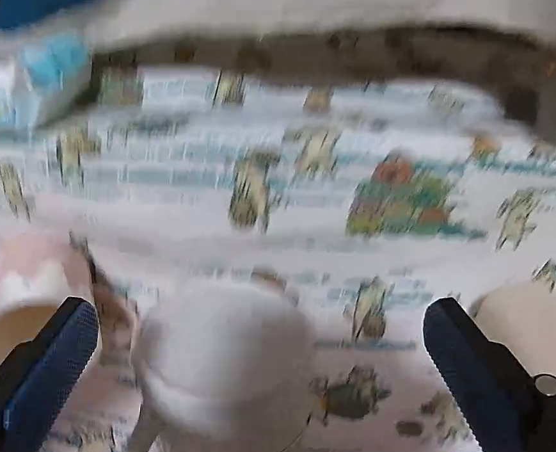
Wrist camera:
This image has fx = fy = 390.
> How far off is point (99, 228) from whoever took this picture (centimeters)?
In this image, the depth of point (99, 228) is roughly 27.8 cm.
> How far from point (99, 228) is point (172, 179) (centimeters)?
The distance of point (172, 179) from point (99, 228) is about 7.8 cm.
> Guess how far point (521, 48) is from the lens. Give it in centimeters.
Point (521, 48) is at a depth of 33.9 cm.
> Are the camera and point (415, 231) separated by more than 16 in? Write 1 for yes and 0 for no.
0
